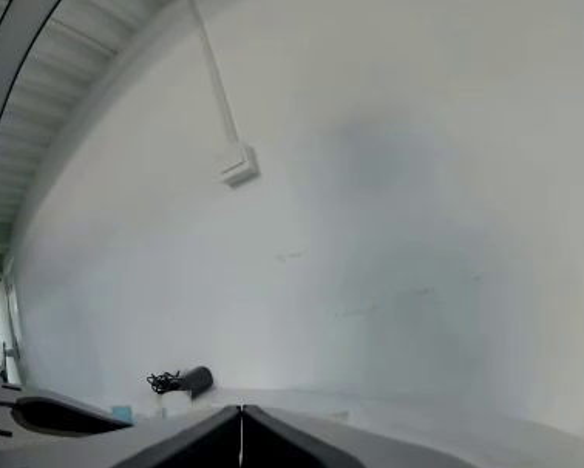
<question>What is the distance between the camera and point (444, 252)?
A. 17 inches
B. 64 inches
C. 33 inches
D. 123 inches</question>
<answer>A.</answer>
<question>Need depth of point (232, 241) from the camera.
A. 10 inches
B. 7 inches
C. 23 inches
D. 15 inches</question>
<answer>C.</answer>
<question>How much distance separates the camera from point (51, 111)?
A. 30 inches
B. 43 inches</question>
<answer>B.</answer>
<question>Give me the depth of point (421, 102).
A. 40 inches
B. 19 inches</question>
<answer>B.</answer>
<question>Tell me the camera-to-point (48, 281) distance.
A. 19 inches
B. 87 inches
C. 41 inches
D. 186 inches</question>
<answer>C.</answer>
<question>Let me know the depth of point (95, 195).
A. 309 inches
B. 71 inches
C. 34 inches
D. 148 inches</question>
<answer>C.</answer>
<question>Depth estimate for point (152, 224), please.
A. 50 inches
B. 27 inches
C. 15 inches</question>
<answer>B.</answer>
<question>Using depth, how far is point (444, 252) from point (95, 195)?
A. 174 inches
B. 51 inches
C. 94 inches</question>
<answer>B.</answer>
